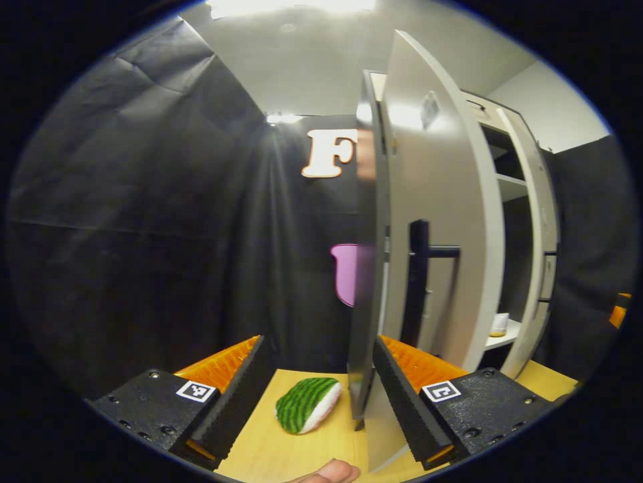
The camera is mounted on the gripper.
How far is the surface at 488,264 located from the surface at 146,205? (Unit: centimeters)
approximately 50.5 centimeters
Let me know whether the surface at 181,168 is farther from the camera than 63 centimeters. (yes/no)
no
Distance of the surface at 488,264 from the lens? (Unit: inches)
approximately 3.9 inches
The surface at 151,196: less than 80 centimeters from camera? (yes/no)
yes
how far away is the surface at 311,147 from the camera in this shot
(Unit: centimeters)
approximately 94.2 centimeters
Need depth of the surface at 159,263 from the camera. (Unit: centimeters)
approximately 36.0 centimeters
